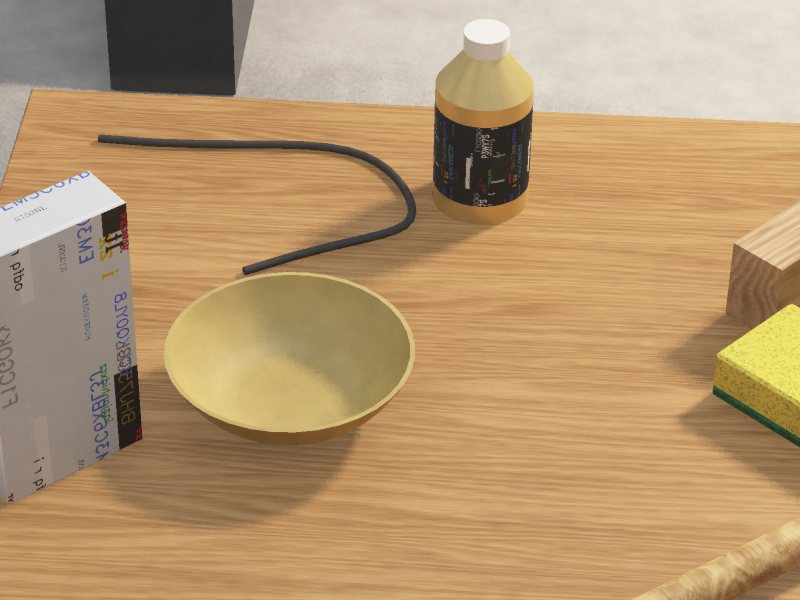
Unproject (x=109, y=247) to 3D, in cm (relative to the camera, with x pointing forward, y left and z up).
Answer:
(140.9, 16.3, 3.0)

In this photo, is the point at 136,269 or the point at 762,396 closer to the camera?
the point at 762,396

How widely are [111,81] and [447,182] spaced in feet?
4.821

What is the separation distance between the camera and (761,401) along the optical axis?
4.979ft

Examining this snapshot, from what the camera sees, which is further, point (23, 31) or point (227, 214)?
point (23, 31)

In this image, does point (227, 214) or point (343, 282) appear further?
point (227, 214)

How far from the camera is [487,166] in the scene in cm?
165.3

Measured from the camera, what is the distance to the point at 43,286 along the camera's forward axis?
1392 millimetres

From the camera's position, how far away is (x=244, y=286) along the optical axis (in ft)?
5.137

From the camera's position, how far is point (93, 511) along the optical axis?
4.793 ft

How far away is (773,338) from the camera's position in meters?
1.541

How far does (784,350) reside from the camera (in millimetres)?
1532

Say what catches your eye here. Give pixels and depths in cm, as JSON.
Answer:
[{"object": "bowl", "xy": [289, 356], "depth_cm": 156.6}]

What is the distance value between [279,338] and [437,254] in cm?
14.3

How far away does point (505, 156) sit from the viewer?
5.421 ft

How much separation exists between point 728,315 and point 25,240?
482 mm

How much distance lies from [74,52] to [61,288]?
1.795 m

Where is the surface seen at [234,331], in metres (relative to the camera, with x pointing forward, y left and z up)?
(1.563, 0.103, -0.020)
